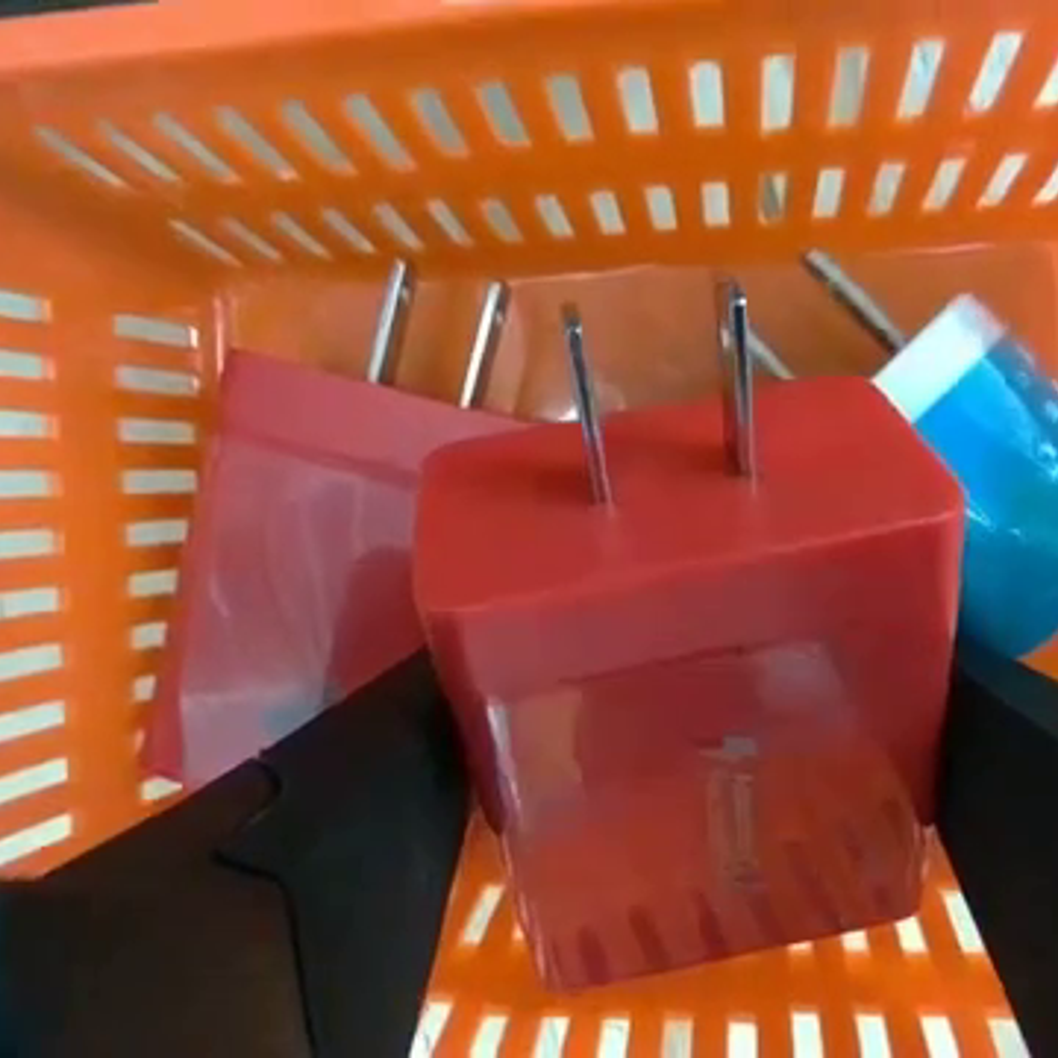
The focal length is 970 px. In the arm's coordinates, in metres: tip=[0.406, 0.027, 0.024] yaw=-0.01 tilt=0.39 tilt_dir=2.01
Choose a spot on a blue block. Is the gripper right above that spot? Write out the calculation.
Blue block: pixel (1027, 486)
Spot straight below the gripper: (718, 691)
Error right in the image ≈ 0.033 m
Error up in the image ≈ 0.023 m
Image right, in the arm's axes = (cos(yaw), sin(yaw)) = (cos(-0.01), sin(-0.01)) = (1.000, -0.010)
Image up, in the arm's axes = (-sin(yaw), cos(yaw)) = (0.010, 1.000)
Move = error right * image right + error up * image up = 0.033 * (1.000, -0.010) + 0.023 * (0.010, 1.000) = (0.033, 0.023) m
Goal = tip + move = (0.406, 0.027) + (0.033, 0.023) = (0.439, 0.050) m
Length of the move = sqrt(0.033^2 + 0.023^2) = 0.040 m
Lined up (within 0.02 m)? 0.040 >= 0.02, so no
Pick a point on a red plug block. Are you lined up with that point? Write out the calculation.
Red plug block: pixel (689, 677)
Spot straight below the gripper: (718, 691)
Error right in the image ≈ 0.000 m
Error up in the image ≈ 0.006 m
Image right, in the arm's axes = (cos(yaw), sin(yaw)) = (cos(-0.01), sin(-0.01)) = (1.000, -0.010)
Image up, in the arm's axes = (-sin(yaw), cos(yaw)) = (0.010, 1.000)
Move = error right * image right + error up * image up = 0.000 * (1.000, -0.010) + 0.006 * (0.010, 1.000) = (0.000, 0.006) m
Goal = tip + move = (0.406, 0.027) + (0.000, 0.006) = (0.406, 0.033) m
Length of the move = sqrt(0.000^2 + 0.006^2) = 0.006 m
Lined up (within 0.02 m)? 0.006 < 0.02, so yes
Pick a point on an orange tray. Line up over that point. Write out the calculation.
Orange tray: pixel (574, 92)
Spot straight below the gripper: (718, 691)
Error right in the image ≈ -0.013 m
Error up in the image ≈ 0.062 m
Image right, in the arm's axes = (cos(yaw), sin(yaw)) = (cos(-0.01), sin(-0.01)) = (1.000, -0.010)
Image up, in the arm's axes = (-sin(yaw), cos(yaw)) = (0.010, 1.000)
Move = error right * image right + error up * image up = -0.013 * (1.000, -0.010) + 0.062 * (0.010, 1.000) = (-0.012, 0.062) m
Goal = tip + move = (0.406, 0.027) + (-0.012, 0.062) = (0.394, 0.089) m
Length of the move = sqrt((-0.012)^2 + 0.062^2) = 0.063 m
Lined up before moving (within 0.02 m)? 0.063 >= 0.02, so no
